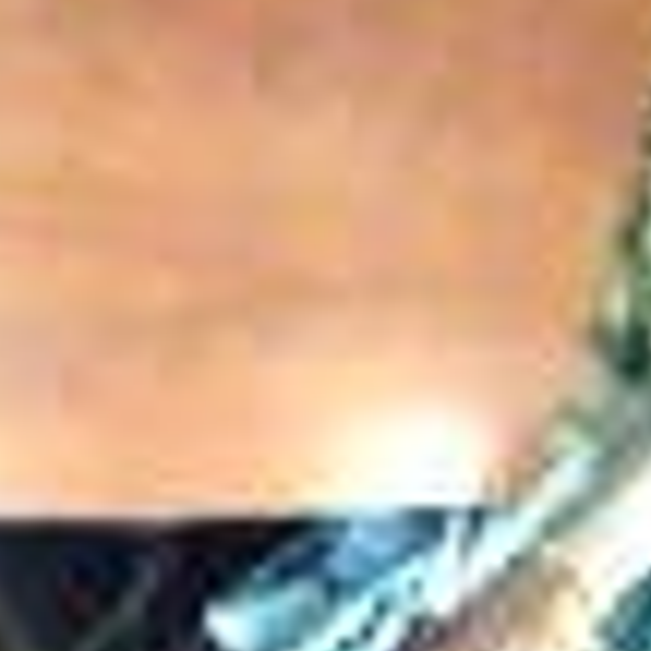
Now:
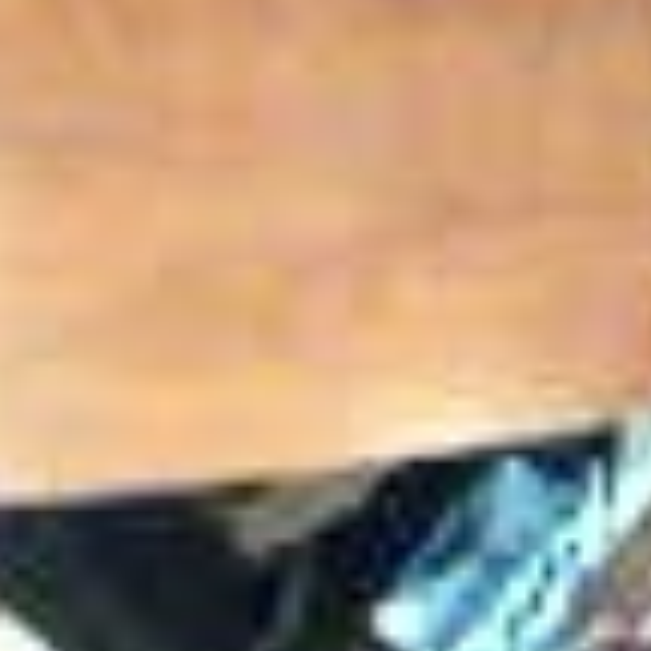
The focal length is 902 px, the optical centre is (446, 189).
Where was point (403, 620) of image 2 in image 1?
[235, 625]
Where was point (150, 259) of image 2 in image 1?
out of view
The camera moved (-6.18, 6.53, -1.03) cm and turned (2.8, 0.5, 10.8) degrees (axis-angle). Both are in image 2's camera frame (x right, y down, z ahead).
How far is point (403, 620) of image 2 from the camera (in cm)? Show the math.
Same point in image 1: (235, 625)
Lens distortion: too large to triangulate
Estimated depth ≈ 61.0 cm
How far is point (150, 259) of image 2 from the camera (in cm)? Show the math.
Same point in image 1: out of view, so can't triangulate
Estimated depth ≈ 30.0 cm
